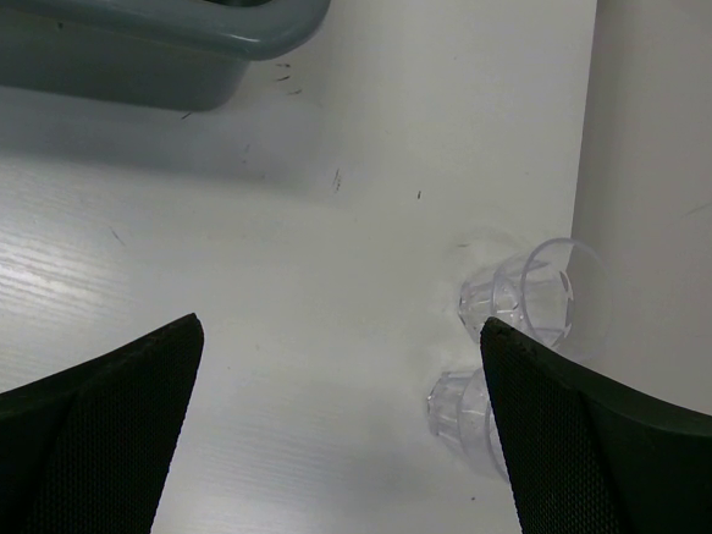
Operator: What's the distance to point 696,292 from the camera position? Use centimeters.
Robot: 41.3 centimeters
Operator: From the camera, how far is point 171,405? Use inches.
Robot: 5.0 inches
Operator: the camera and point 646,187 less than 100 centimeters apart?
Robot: yes
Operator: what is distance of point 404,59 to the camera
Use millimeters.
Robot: 406 millimeters
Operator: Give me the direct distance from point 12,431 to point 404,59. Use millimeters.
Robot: 402 millimeters
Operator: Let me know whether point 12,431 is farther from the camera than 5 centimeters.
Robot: yes
